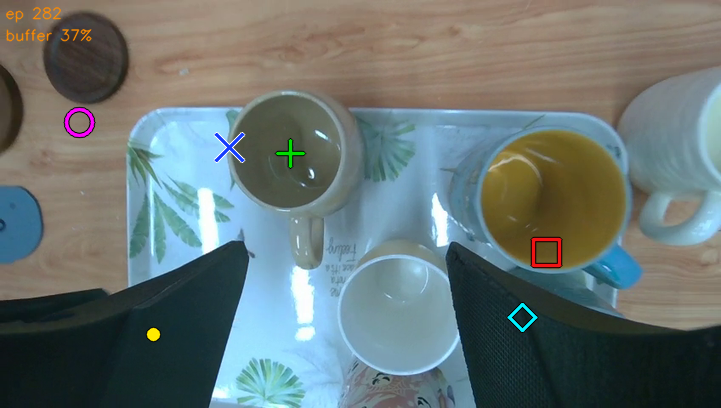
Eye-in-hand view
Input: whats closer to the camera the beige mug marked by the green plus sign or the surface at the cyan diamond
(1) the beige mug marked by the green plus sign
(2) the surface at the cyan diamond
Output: 2
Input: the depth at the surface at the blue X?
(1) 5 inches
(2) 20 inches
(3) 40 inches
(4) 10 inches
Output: 4
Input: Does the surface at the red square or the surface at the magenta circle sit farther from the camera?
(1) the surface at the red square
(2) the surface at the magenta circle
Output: 2
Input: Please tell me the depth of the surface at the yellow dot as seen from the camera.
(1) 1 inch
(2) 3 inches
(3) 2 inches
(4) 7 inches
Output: 2
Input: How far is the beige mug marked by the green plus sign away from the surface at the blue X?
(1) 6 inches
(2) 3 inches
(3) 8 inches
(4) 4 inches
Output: 2
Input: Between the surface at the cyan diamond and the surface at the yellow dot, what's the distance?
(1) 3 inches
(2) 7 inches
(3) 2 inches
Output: 1
